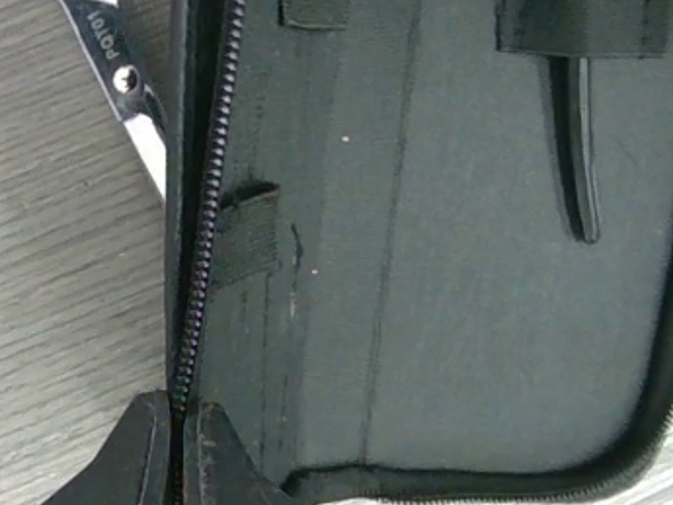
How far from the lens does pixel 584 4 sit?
0.730ft

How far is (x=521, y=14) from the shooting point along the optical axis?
219mm

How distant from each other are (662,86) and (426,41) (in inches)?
2.65

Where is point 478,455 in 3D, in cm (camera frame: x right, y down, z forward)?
(3.9, 5.8, 24.5)

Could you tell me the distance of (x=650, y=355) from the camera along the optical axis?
257 millimetres

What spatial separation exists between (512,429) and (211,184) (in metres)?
0.14

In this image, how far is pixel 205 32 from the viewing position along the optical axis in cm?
13.4

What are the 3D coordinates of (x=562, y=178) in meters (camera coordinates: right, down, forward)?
(0.057, -0.019, 0.234)

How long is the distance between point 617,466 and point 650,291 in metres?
0.05

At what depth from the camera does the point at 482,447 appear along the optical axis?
0.803 feet

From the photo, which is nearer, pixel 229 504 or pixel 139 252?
pixel 229 504

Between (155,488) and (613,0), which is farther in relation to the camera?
(613,0)

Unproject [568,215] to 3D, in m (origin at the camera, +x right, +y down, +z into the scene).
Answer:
(0.060, -0.009, 0.238)

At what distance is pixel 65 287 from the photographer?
20.8cm

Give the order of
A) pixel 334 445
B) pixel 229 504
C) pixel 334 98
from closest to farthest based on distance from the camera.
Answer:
pixel 229 504 < pixel 334 98 < pixel 334 445

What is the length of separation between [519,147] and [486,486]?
0.10 metres

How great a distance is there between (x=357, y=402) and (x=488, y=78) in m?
0.09

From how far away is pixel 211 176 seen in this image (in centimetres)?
13.5

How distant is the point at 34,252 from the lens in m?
0.20

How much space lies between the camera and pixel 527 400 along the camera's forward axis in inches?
9.70

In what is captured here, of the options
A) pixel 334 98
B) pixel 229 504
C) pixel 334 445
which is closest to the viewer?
pixel 229 504

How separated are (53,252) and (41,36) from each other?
0.173ft

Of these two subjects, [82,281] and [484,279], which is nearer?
[82,281]
